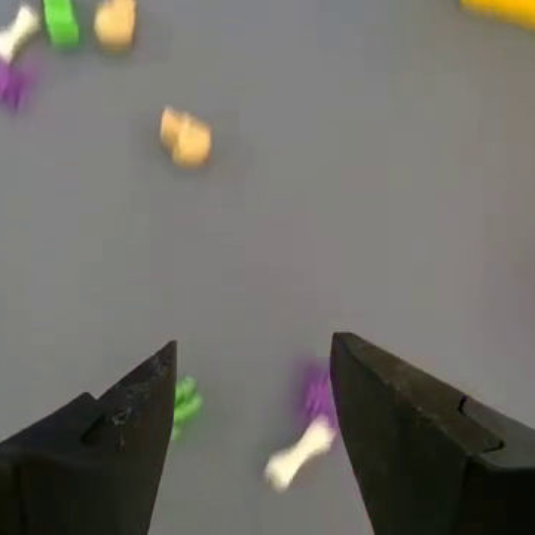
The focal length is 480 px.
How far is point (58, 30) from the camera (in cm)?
19.7
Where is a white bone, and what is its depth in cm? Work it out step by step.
Location: (314, 443)
Edge pixels: (269, 480), (329, 427)
Size in the image = √((329 − 269)² + (480 − 427)²) = 80 px
Real size ≈ 2.7 cm
Distance from the camera = focal length × real size / size in the image = 480 × 2.7 / 80 = 16.2 cm
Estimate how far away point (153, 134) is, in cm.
19.6
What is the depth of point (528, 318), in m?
0.191
